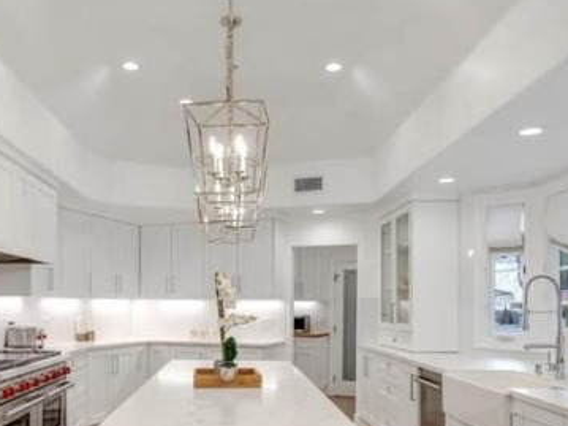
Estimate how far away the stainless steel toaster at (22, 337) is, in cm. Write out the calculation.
Edge pixels: (3, 333), (46, 338)
True size ≈ 37.1 cm
Apparent size = √((46 − 3)² + (338 − 333)²) = 43 px
Focal length ≈ 520 px
Distance from the camera = focal length × true size ÷ apparent size = 520 × 37.1 ÷ 43 = 448.7 cm
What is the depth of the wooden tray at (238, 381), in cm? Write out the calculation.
Edge pixels: (193, 378), (262, 377)
True size ≈ 37.8 cm
Apparent size = √((262 − 193)² + (378 − 377)²) = 69 px
Distance from the camera = focal length × true size ÷ apparent size = 520 × 37.8 ÷ 69 = 284.9 cm
